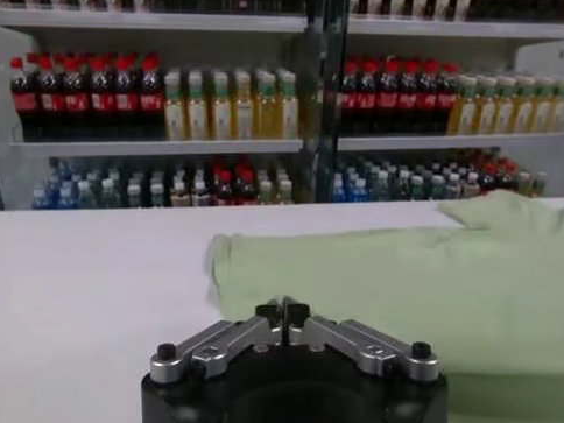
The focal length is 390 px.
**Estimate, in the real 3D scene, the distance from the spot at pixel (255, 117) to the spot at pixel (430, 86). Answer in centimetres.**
59

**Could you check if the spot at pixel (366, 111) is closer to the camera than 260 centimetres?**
Yes

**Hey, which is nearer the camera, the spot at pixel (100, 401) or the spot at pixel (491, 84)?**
spot at pixel (100, 401)

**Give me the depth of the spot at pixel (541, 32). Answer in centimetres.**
130

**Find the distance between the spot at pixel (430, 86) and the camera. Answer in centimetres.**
131

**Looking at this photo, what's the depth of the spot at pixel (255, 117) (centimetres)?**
123

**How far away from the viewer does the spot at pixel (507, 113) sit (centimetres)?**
139

